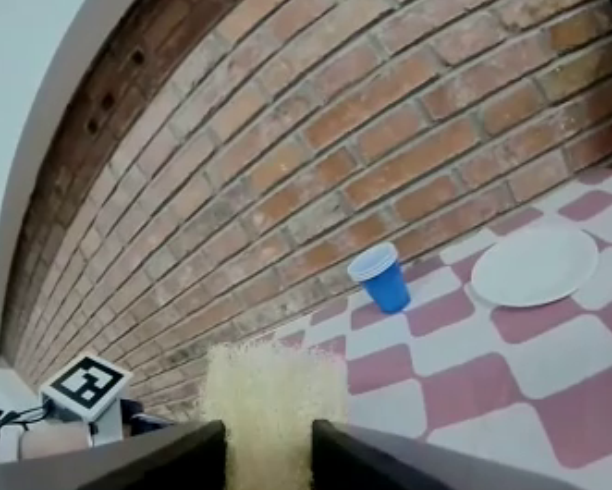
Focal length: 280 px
Query: At what distance from the camera does pixel (76, 307) appear?
Result: The depth at pixel (76, 307) is 79.4 cm.
Query: What depth does the camera see pixel (501, 365) at?
Result: The depth of pixel (501, 365) is 22.7 cm.
Query: How far is the sponge @ (263, 381) from where the picture was taken?
Result: From the viewpoint of this photo, the sponge @ (263, 381) is 10.5 cm away.
Query: Guess how far pixel (180, 228) is from the lens.
Result: The estimated depth of pixel (180, 228) from the camera is 58.0 cm.
Query: Of pixel (468, 387) and pixel (98, 243), which lies nearer to the camera?
Result: Out of pixel (468, 387) and pixel (98, 243), closest to the camera is pixel (468, 387).
Query: What's farther from the viewpoint: pixel (52, 111) or pixel (381, 335)?
Result: Between pixel (52, 111) and pixel (381, 335), the one lying at greater depth is pixel (52, 111).
